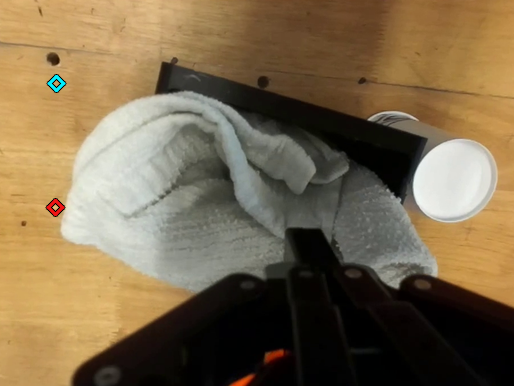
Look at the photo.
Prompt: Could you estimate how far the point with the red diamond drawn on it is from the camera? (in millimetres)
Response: 329 millimetres

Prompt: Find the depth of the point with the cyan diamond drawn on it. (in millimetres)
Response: 309 millimetres

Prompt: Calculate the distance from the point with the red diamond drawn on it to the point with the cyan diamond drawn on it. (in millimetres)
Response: 97 millimetres

